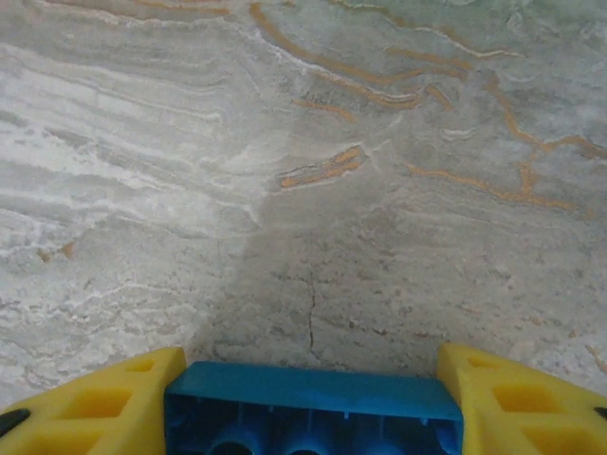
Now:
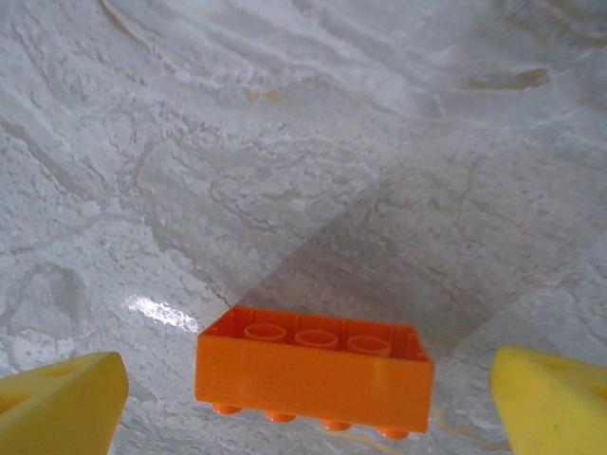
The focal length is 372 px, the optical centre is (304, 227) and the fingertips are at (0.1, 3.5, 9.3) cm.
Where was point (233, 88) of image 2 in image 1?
[24, 252]
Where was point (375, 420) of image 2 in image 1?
out of view
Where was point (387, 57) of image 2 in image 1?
[181, 176]
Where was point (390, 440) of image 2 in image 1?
out of view
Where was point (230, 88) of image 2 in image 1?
[20, 253]
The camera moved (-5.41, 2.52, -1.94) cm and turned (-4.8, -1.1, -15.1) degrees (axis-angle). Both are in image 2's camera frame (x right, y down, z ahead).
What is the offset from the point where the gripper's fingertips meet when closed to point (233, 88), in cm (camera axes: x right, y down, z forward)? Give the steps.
In image 1: (24, 252)
Lens distortion: small
Without the rotation = (24, 252) rotated by (4.8, 1.1, 15.1) degrees = (40, 149)
Parallax in x = 40 - 233 = -193 px
Pixels from centre = 40 - 304 = -264 px
Depth = (focal length * move right - pixels from centre * move ahead) / parallax = (372 * (-5.41) - (-264) * (-1.94)) / (-193) = (-2012.52 - 512.16) / (-193) = -2524.68 / (-193) = 13.1 cm
Right of the camera = (x - centre x) * depth / focal length = (233 - 304) * 13.1 / 372 = -2.5 cm
Down from the camera = (y - centre y) * depth / focal length = (88 - 227) * 13.1 / 372 = -4.9 cm
From the fingertips = (right, down, depth) - fingertips = (-2.5, -4.9, 13.1) - (0.1, 3.5, 9.3) = (-2.6, -8.4, 3.8) cm
Between the fingers? no
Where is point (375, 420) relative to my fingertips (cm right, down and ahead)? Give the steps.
In image 1: out of view, so can't triangulate
Estimated depth: about 9.5 cm
Right of the camera = (x - centre x) * depth / focal length = (375 - 304) * 9.5 / 372 = 1.8 cm
Down from the camera = (y - centre y) * depth / focal length = (420 - 227) * 9.5 / 372 = 4.9 cm
From the fingertips = (right, down, depth) - fingertips = (1.8, 4.9, 9.5) - (0.1, 3.5, 9.3) = (1.7, 1.4, 0.2) cm
Between the fingers? maybe
